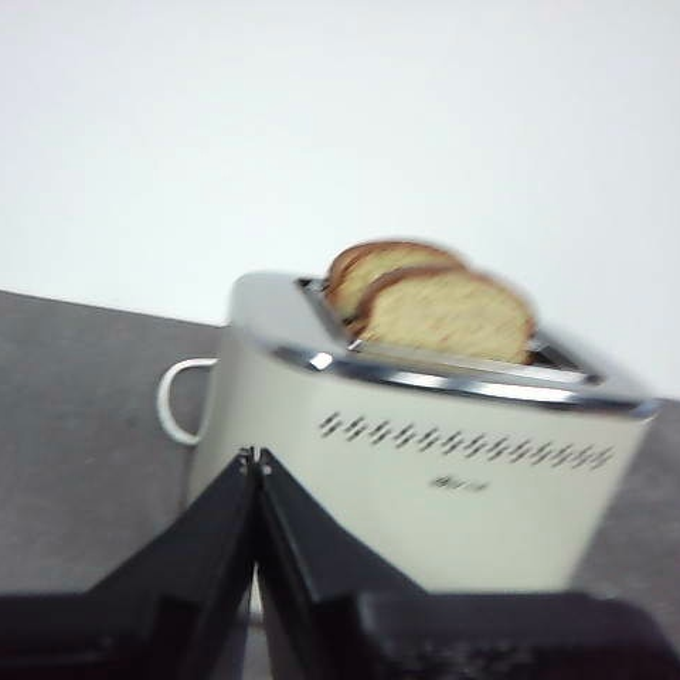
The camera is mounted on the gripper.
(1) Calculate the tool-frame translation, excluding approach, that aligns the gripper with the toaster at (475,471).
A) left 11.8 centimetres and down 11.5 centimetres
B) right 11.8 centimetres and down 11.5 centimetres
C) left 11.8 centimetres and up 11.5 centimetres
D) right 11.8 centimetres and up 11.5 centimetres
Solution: B)
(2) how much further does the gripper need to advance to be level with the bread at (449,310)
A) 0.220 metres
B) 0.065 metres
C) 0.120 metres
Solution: A)
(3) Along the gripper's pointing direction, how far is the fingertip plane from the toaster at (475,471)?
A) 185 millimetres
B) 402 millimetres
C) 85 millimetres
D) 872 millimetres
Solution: A)
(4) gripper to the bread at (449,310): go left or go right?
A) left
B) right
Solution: B)
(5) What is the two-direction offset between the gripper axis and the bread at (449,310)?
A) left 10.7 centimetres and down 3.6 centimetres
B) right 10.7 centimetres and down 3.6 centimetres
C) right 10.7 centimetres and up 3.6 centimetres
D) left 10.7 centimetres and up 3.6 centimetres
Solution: B)
